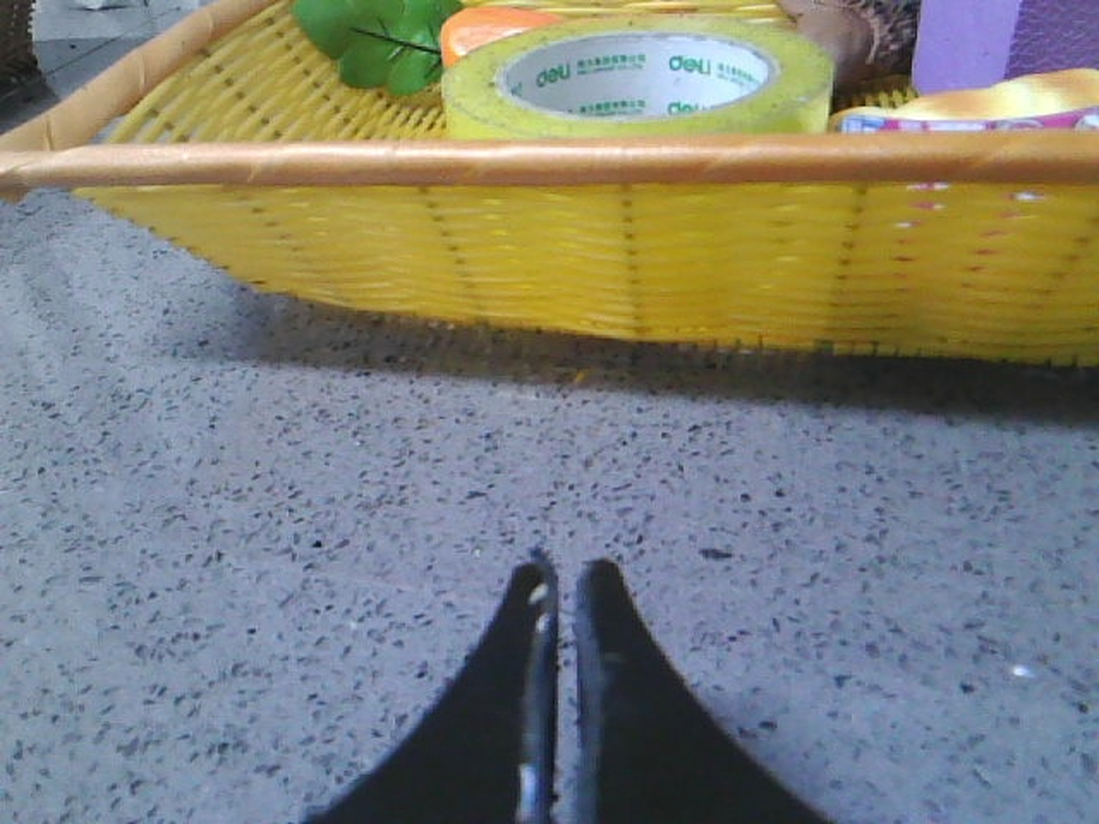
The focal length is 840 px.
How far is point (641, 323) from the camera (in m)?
0.224
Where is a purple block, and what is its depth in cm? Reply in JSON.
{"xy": [974, 43], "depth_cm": 29.3}
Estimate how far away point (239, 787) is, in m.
0.141
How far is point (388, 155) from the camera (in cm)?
17.9
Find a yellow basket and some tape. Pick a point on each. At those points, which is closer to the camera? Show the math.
Yellow basket: at (876, 244), depth ~ 17.7 cm
Tape: at (612, 76), depth ~ 28.8 cm
Comparison: 17.7 < 28.8
Closer to the camera: yellow basket
